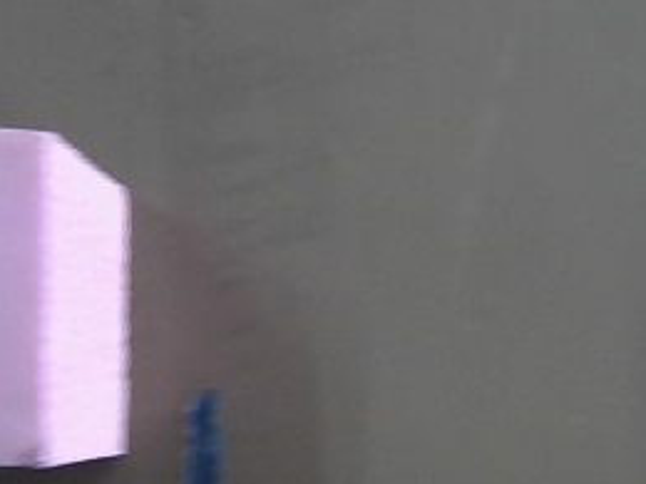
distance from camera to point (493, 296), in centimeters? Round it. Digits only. 26
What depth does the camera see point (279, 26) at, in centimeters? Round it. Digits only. 27
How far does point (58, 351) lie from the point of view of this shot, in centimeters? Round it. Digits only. 21
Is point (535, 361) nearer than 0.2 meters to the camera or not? no
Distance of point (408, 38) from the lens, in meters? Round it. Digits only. 0.27
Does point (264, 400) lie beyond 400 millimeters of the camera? no
